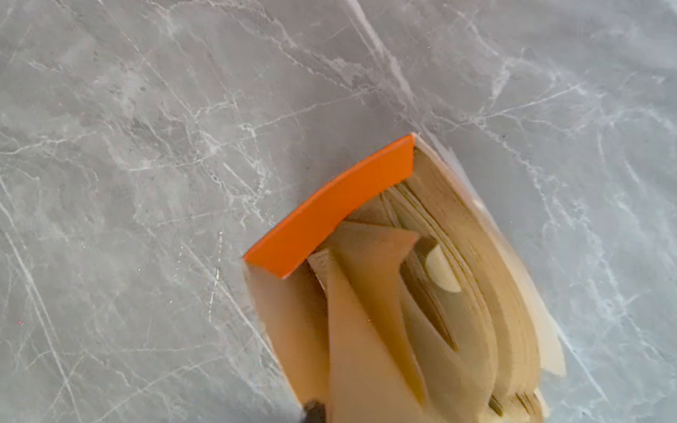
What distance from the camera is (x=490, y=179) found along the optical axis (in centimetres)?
23.6

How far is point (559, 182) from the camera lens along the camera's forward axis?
0.23 meters

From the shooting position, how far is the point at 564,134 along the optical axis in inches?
9.12

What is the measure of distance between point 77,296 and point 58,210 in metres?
0.04

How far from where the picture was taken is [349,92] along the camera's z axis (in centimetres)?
24.2

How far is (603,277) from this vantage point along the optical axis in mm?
233

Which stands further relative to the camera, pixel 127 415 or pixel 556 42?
pixel 127 415

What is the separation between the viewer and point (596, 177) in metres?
0.23

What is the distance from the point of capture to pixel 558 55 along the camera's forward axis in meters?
0.23

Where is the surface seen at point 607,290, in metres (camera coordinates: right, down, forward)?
(0.119, 0.031, 0.233)

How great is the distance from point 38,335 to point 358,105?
0.19 metres

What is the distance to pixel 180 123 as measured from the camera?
252 millimetres

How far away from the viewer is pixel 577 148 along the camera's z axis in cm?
23.1

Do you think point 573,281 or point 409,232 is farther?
point 573,281

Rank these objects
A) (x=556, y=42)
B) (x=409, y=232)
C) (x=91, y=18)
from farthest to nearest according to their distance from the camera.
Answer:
(x=91, y=18), (x=556, y=42), (x=409, y=232)

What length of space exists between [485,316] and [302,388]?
0.06 m

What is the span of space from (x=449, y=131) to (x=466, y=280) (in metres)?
0.10

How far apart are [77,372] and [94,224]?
69 millimetres

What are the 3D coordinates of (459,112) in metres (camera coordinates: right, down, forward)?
(0.056, -0.044, 0.236)

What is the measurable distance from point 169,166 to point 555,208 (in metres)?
0.18

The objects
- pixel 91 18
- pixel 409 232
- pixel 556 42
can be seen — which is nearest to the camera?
pixel 409 232

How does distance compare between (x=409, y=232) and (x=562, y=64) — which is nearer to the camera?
(x=409, y=232)

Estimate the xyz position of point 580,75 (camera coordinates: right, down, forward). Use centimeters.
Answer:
(11.1, -5.9, 23.0)
